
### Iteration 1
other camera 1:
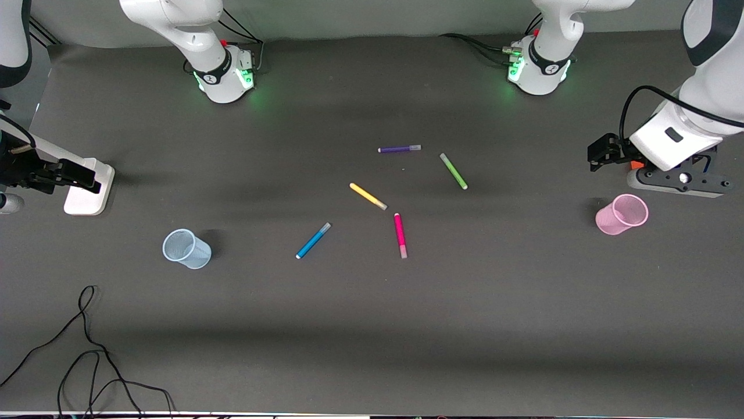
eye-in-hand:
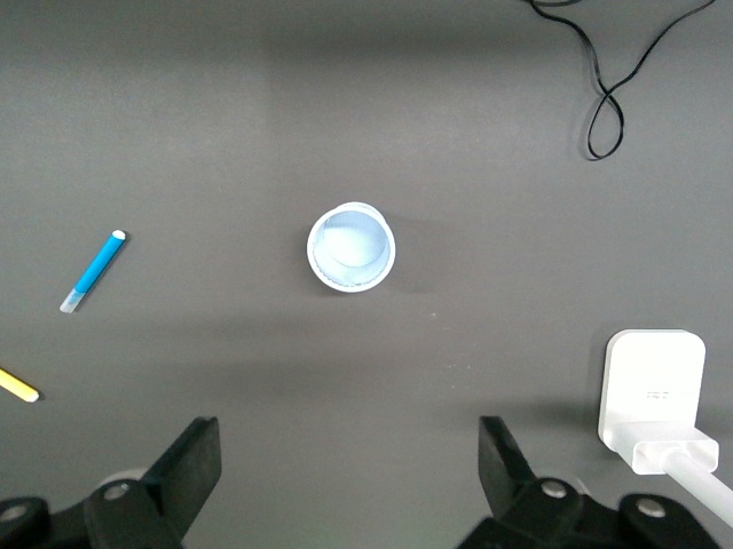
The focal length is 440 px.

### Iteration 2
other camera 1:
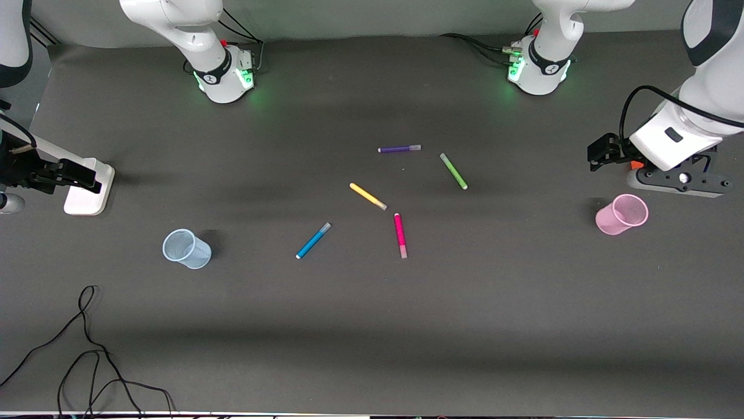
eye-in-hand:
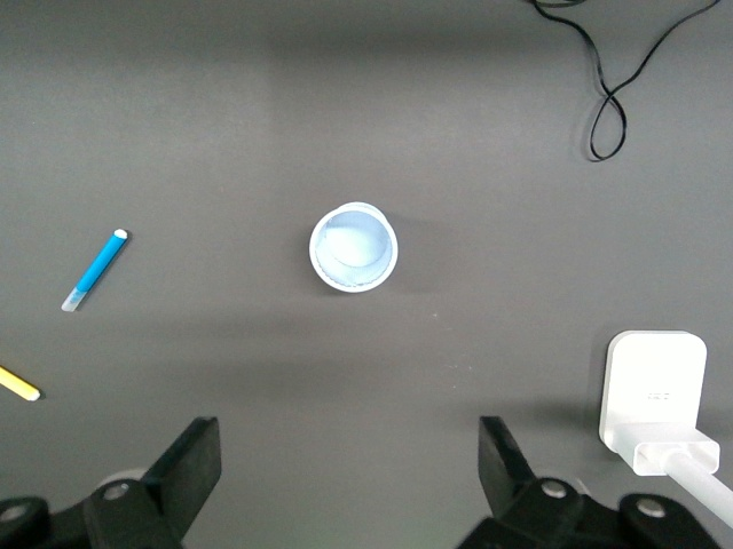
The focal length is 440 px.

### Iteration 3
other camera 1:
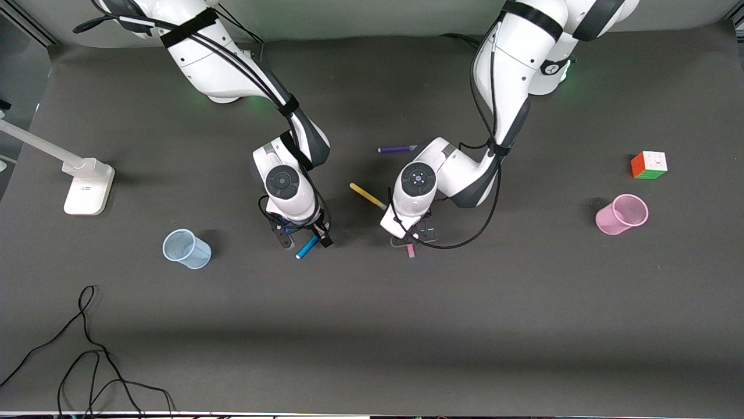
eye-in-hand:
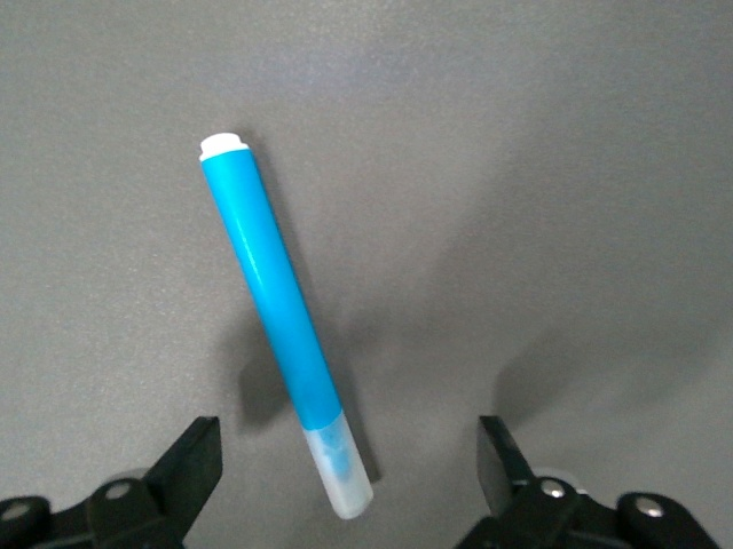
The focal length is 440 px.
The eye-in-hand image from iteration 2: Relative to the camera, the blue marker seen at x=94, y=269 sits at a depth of 560 mm.
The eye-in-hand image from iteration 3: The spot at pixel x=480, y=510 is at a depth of 167 mm.
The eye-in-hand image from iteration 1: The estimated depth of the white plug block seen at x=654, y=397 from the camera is 571 mm.
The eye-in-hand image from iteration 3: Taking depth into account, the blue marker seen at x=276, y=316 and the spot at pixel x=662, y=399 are 140 mm apart.
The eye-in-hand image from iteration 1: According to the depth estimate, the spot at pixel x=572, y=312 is 568 mm from the camera.
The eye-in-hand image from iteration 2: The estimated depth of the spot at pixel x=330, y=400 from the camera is 599 mm.
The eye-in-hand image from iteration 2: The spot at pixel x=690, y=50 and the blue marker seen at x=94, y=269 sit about 764 mm from each other.
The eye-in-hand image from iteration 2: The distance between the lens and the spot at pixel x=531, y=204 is 543 mm.
